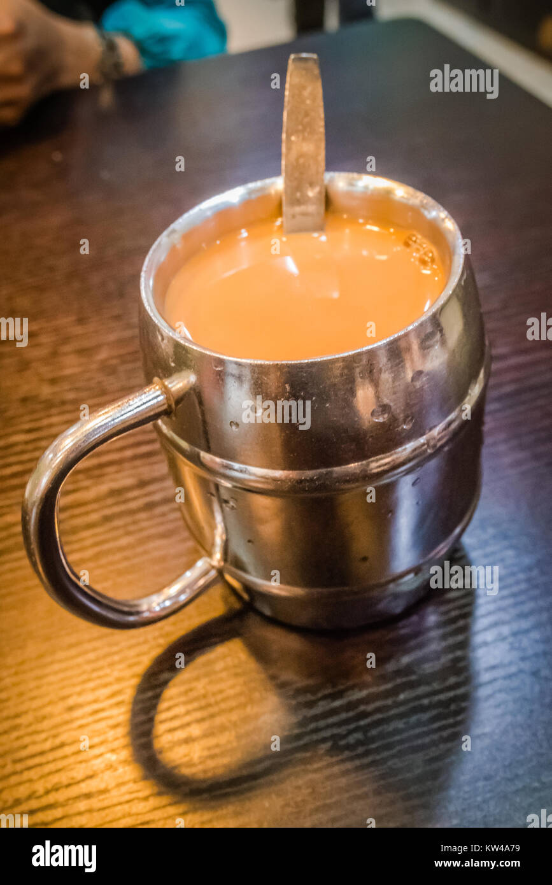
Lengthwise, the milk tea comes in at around 7.3 centimetres.
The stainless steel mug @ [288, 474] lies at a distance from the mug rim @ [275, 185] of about 9.3 centimetres.
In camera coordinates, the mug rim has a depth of 28.1 centimetres.
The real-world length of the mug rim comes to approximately 8.5 centimetres.
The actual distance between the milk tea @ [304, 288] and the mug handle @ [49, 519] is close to 8.7 centimetres.
